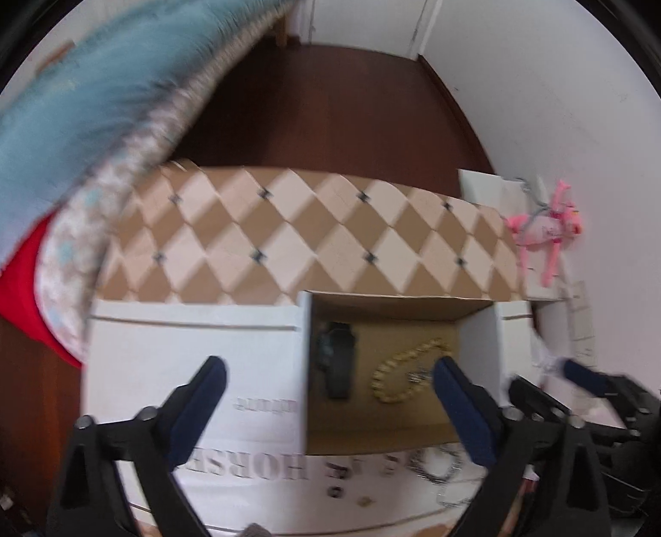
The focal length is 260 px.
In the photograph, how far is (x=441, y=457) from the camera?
0.21 metres

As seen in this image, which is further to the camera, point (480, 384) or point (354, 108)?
point (354, 108)

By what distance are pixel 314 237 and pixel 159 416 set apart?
9.58 inches

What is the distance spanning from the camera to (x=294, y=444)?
0.20 m

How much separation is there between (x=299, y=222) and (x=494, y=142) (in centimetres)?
114.3

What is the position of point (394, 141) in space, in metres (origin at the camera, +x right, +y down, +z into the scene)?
(0.284, -0.568, 1.050)

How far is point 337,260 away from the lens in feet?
0.92

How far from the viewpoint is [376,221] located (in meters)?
0.31

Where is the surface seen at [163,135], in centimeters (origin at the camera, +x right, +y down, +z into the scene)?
(-30.1, -24.7, 36.0)

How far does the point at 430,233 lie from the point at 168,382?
34.3 cm

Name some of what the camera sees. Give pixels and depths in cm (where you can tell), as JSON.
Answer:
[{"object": "small gold earring", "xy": [363, 500], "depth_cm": 18.2}, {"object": "open cardboard box", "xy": [476, 335], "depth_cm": 22.9}, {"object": "silver chain", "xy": [442, 465]}, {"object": "black watch", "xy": [337, 356], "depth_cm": 18.9}, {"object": "pink plush keychain", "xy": [544, 228], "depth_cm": 58.1}, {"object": "gold bead bracelet", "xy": [405, 373]}]

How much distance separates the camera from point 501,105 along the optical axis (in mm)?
821

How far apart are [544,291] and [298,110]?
47.98 inches

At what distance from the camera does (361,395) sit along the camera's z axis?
0.23 metres

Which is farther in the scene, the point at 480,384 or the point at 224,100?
the point at 224,100

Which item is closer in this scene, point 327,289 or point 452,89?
point 327,289

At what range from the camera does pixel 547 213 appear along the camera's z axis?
580mm

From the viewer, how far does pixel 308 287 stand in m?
0.26
